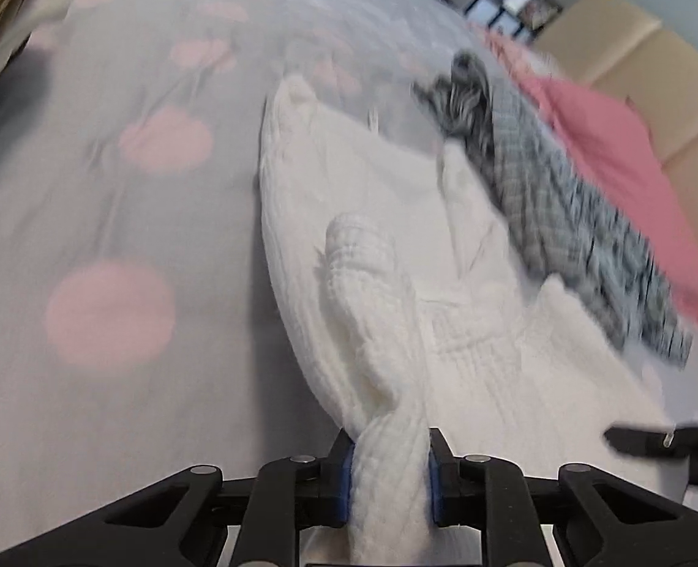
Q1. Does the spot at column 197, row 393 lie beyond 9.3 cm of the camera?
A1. yes

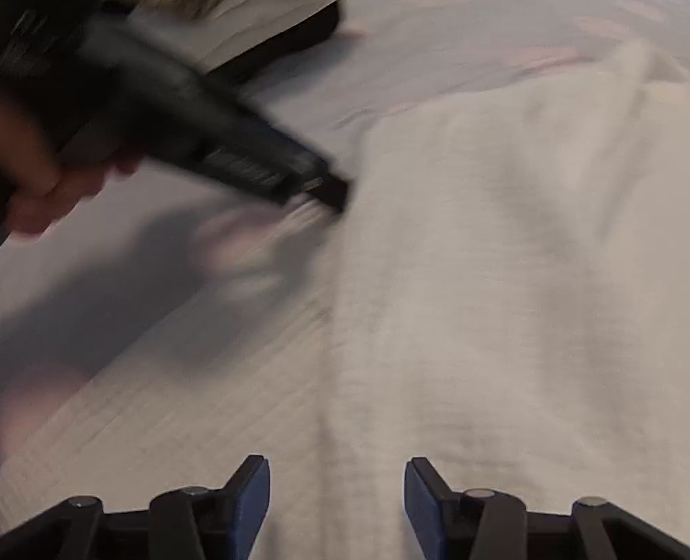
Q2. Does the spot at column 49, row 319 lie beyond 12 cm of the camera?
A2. yes

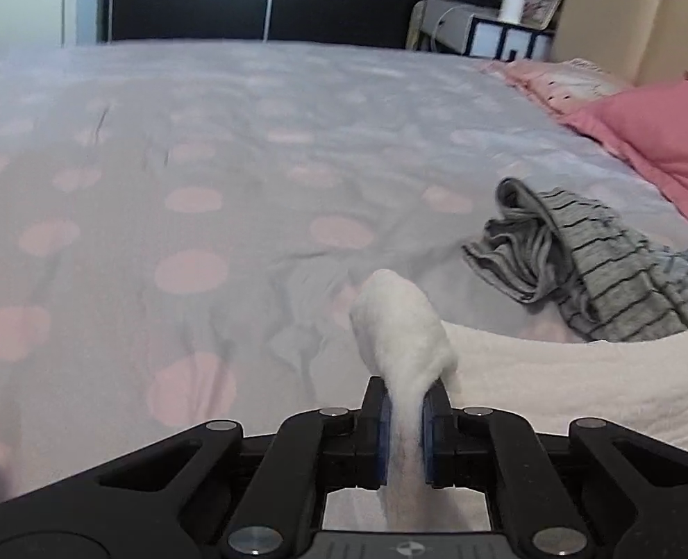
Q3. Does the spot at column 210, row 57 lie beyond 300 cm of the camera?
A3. no

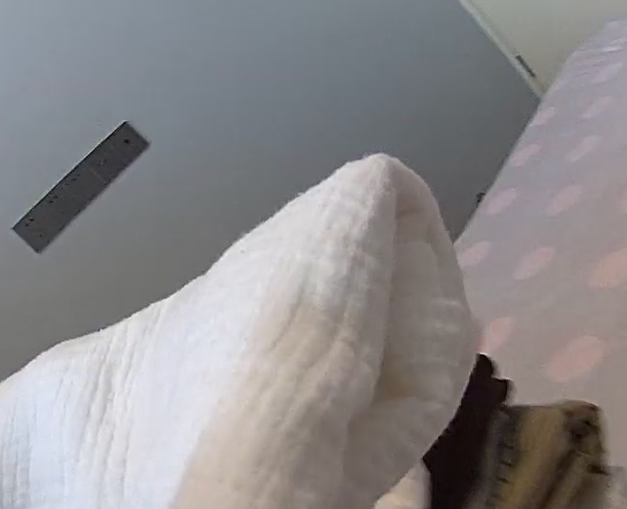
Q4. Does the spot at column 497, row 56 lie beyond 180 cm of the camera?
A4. yes

